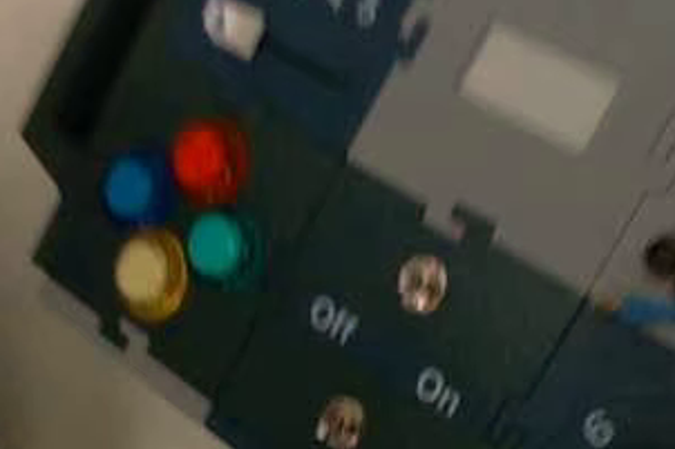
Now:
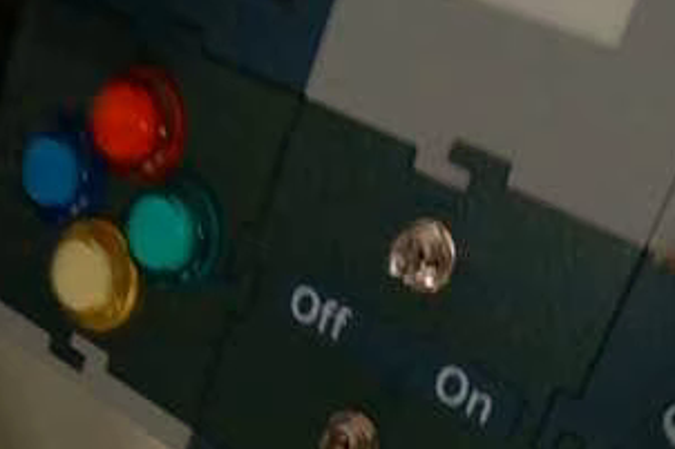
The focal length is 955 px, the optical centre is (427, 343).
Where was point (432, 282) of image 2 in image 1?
[425, 304]
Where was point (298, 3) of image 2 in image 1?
[351, 89]
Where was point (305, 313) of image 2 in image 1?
[321, 320]
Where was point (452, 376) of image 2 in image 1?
[431, 377]
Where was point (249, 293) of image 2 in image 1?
[277, 300]
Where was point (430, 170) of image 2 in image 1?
[435, 222]
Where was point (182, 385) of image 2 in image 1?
[210, 368]
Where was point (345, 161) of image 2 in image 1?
[371, 209]
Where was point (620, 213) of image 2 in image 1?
[571, 268]
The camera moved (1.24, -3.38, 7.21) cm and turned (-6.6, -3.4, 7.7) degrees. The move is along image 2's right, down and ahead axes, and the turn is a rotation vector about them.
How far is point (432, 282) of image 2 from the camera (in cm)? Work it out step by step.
Same point in image 1: (425, 304)
Lens distortion: small
Without the rotation = (425, 304) rotated by (6.6, 3.4, -7.7) degrees = (469, 190)
Parallax in y = 190 − 282 = -92 px
Pixels from centre = 190 − 343 = -153 px
Depth = (focal length × move down − pixels from centre × move ahead) / parallax = (955 × (-3.38) − (-153) × 7.21) / (-92) = (-3227.9 − (-1103.13)) / (-92) = -2124.77 / (-92) = 23.1 cm
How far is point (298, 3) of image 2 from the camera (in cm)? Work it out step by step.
Same point in image 1: (351, 89)
Lens distortion: small
Without the rotation = (351, 89) rotated by (6.6, 3.4, -7.7) degrees = (364, -22)
Parallax in x = 364 − 298 = 66 px
Pixels from centre = 364 − 427 = -63 px
Depth = (focal length × move right − pixels from centre × move ahead) / parallax = (955 × 1.24 − (-63) × 7.21) / 66 = (1184.2 − (-454.23)) / 66 = 1638.43 / 66 = 24.8 cm
